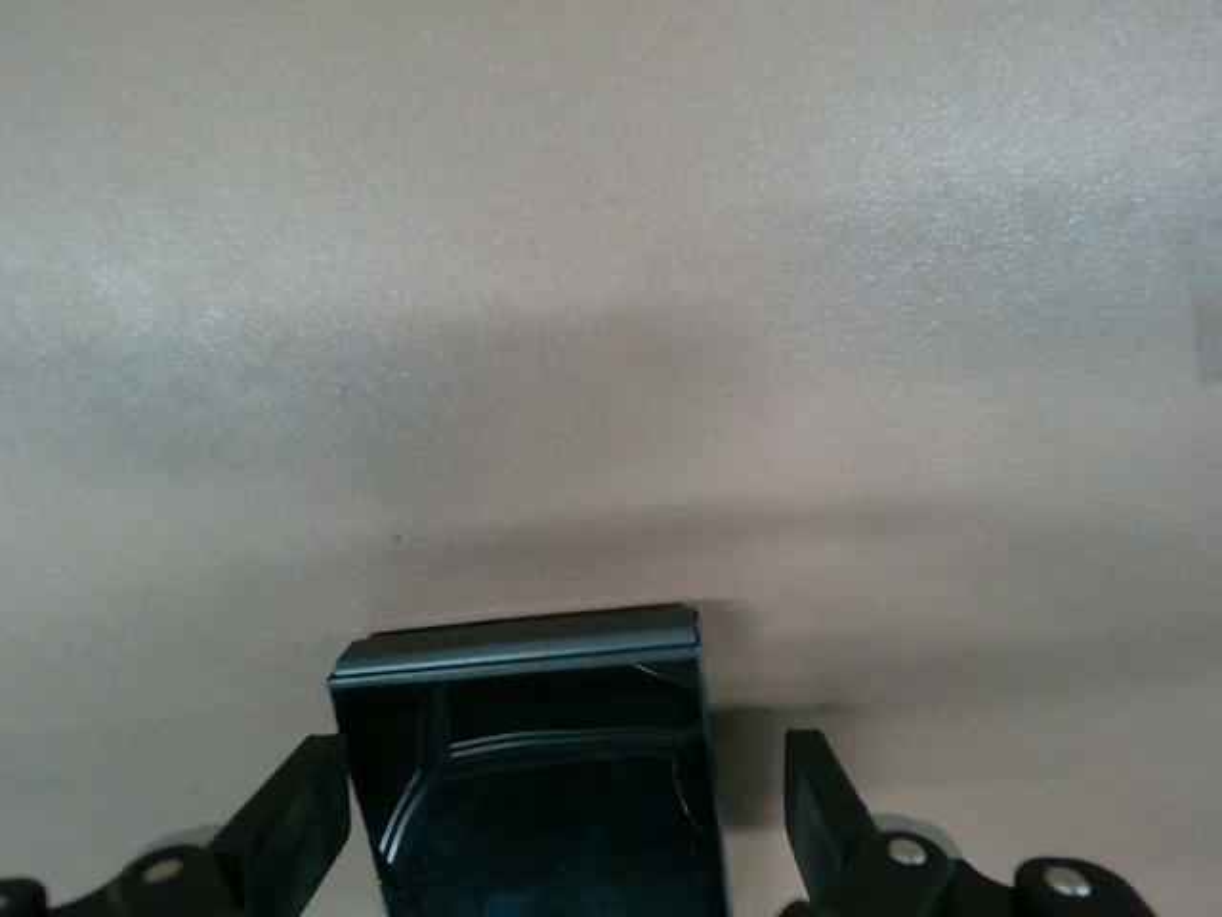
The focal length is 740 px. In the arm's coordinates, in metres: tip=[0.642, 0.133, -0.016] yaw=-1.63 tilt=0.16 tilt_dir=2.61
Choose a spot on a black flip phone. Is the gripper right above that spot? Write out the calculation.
Black flip phone: at (537, 784)
Where the gripper would land: (570, 746)
Offset right in the image ≈ -0.004 m
Offset up in the image ≈ 0.009 m (measured in the arm's xy plane; from this camera angle, the point appears below the landing spot)
Image right, in the arm's axes = (cos(yaw), sin(yaw)) = (cos(-1.63), sin(-1.63)) = (-0.059, -0.998)
Image up, in the arm's axes = (-sin(yaw), cos(yaw)) = (0.998, -0.059)
Move = offset right × image right + offset up × image up = -0.004 × (-0.059, -0.998) + 0.009 × (0.998, -0.059) = (0.009, 0.003) m
Goal = tip + move = (0.642, 0.133) + (0.009, 0.003) = (0.651, 0.136) m
Length of the move = √(0.009² + 0.003²) = 0.009 m
Lined up (within 0.02 m)? 0.009 < 0.02, so yes
